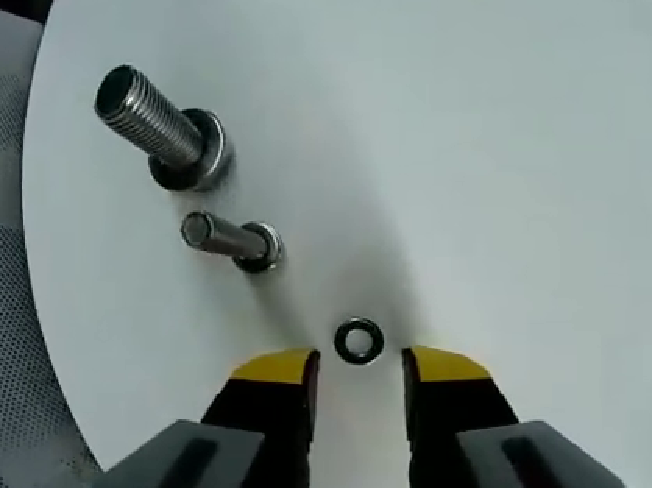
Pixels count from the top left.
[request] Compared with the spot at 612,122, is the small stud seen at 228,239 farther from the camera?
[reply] no
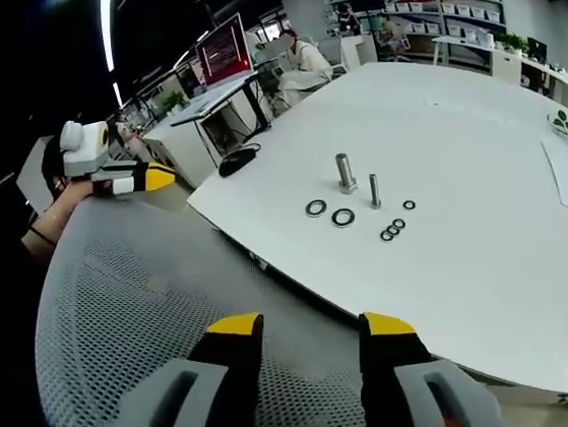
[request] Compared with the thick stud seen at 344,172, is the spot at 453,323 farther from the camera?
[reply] no
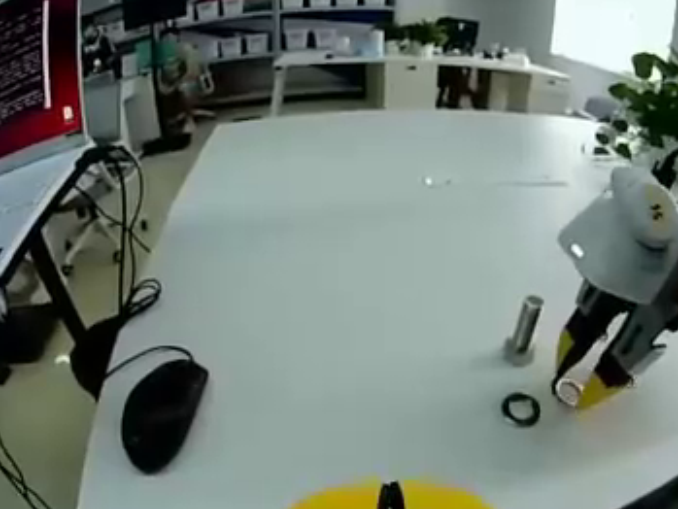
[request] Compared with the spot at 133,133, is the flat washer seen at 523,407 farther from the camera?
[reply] no
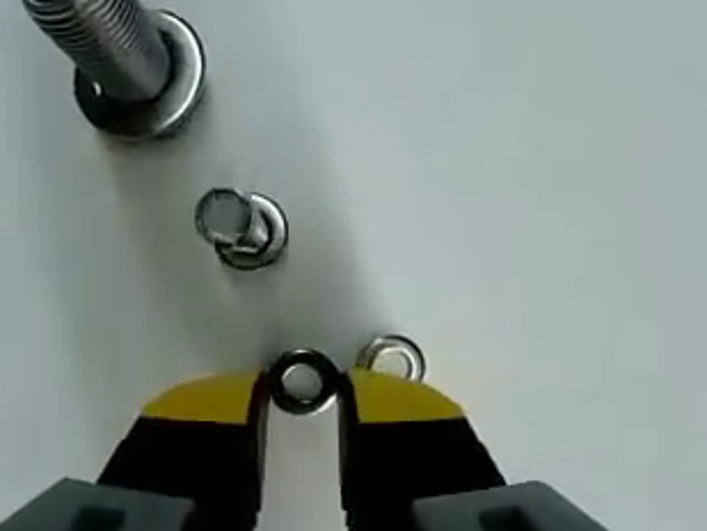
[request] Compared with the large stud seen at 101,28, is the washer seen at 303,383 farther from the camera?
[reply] yes
